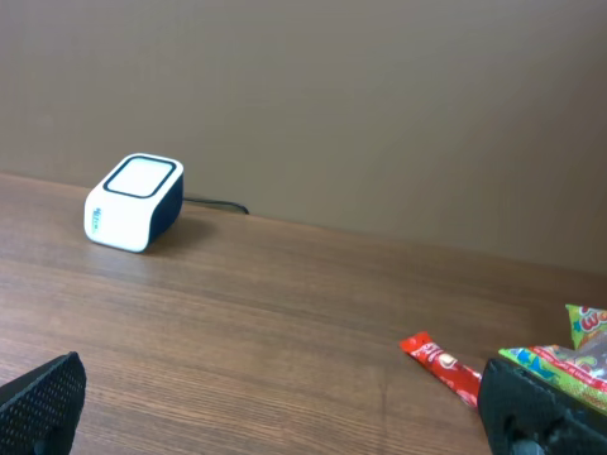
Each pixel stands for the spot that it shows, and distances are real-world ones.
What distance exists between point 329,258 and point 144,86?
358 mm

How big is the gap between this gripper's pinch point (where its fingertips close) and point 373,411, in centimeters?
26.8

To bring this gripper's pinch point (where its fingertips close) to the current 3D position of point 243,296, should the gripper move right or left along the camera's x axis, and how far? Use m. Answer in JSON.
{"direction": "left", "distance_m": 0.061}

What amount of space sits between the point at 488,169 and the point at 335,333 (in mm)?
330

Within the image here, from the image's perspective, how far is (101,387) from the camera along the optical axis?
0.31 meters

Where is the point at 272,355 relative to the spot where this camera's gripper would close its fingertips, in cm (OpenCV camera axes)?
(-2.3, 8.1, 27.4)

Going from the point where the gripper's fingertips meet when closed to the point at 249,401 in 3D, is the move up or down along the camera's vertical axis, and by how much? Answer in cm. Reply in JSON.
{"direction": "down", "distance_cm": 10.2}

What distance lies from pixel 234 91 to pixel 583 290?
550 mm

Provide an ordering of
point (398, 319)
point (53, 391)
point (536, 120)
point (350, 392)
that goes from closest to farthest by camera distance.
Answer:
point (53, 391), point (350, 392), point (398, 319), point (536, 120)

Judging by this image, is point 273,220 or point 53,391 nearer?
point 53,391

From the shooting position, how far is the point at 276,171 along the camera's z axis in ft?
1.99

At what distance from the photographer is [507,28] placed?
1.641 ft

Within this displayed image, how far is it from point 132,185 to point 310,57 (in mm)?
281

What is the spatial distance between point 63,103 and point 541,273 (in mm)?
748

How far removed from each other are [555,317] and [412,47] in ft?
1.22

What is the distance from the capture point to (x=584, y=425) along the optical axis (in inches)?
2.60

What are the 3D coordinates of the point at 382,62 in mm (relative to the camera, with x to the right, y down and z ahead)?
(101, -212, 530)

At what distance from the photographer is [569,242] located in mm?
604

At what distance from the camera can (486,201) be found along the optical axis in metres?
0.59

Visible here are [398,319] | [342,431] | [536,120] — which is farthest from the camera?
[536,120]

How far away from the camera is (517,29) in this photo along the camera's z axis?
0.50m

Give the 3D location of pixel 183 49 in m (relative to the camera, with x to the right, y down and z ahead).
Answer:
(-0.163, -0.242, 0.548)

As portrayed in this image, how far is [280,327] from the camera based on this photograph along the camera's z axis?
0.41 metres

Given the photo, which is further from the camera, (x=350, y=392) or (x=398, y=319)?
(x=398, y=319)

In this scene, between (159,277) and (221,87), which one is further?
(221,87)

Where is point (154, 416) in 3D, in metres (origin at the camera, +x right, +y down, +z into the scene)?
(-0.109, 0.138, 0.293)

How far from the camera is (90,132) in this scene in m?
0.61
